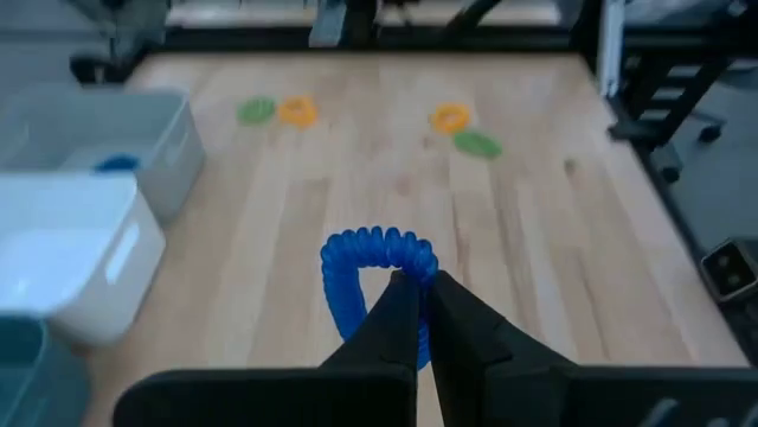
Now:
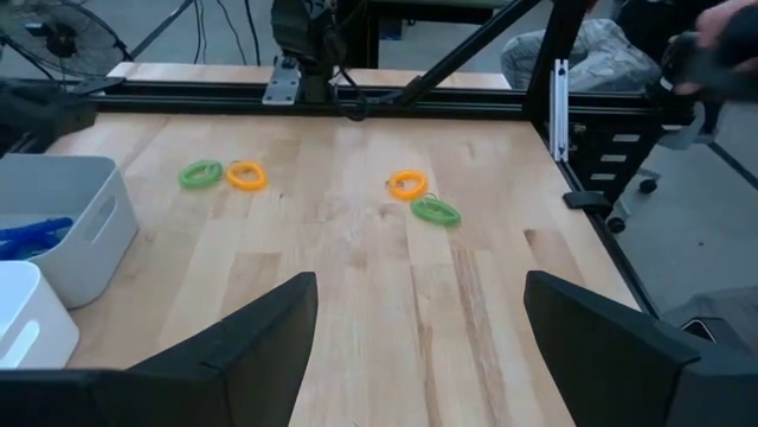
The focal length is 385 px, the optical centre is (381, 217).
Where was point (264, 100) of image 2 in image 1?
[311, 38]
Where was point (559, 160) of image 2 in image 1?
[606, 94]
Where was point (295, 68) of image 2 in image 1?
[340, 5]
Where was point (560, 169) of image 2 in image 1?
[606, 101]
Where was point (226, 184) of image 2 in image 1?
[279, 118]
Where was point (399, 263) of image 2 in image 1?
[441, 190]
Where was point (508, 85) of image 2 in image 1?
[557, 16]
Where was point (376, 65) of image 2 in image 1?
[417, 2]
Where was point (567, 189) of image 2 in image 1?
[612, 120]
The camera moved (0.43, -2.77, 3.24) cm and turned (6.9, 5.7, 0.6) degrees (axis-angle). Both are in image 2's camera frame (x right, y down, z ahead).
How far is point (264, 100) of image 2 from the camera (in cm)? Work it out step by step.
Match in image 1: (311, 38)
Lens distortion: small
With the camera's turn undone = (311, 38) rotated by (-6.9, -5.7, -0.6) degrees = (273, 89)
Disparity in y = 89 - 100 = -11 px
Pixels from centre = 89 - 217 = -128 px
Depth = (focal length · move down - pixels from centre · move ahead) / disparity = (385 · (-2.77) - (-128) · 3.24) / (-11) = (-1066.45 - (-414.72)) / (-11) = -651.73 / (-11) = 59.2 cm
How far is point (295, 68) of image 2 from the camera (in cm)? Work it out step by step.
Match in image 1: (340, 5)
Lens distortion: small
With the camera's turn undone = (340, 5) rotated by (-6.9, -5.7, -0.6) degrees = (302, 60)
Disparity in y = 60 - 68 = -8 px, too small to triangulate
Depth by eye ≈ 67.3 cm
